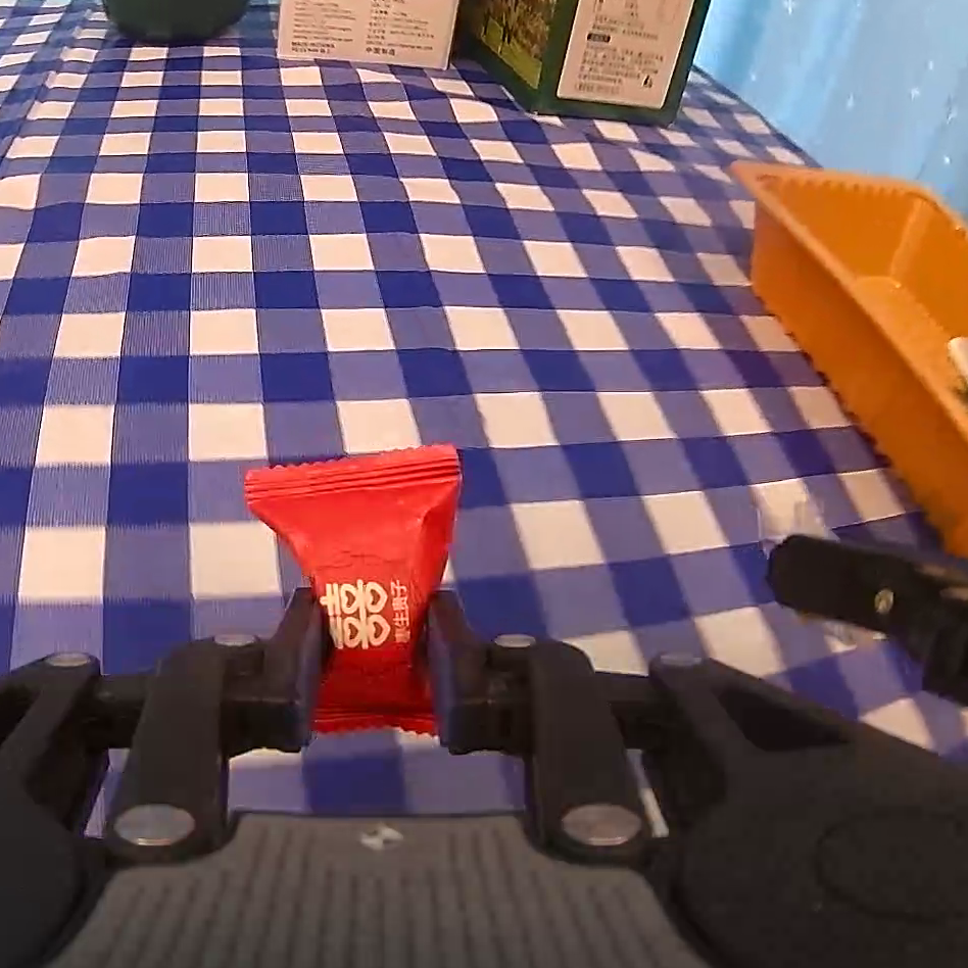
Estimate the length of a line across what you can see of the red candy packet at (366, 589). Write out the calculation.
Physical size ≈ 5.6 cm
Edge pixels: (349, 457), (384, 726)
Size in pixels = √((384 − 349)² + (726 − 457)²) = 271 px
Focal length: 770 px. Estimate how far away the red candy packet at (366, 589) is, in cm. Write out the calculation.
Depth = focal length × physical size / size in pixels = 770 × 5.6 / 271 = 15.9 cm
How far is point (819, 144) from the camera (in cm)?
80.8
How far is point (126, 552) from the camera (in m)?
0.230
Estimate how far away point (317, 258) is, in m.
0.347
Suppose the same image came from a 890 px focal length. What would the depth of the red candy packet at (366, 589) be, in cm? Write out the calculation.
Depth = focal length × physical size / size in pixels = 890 × 5.6 / 271 = 18.4 cm
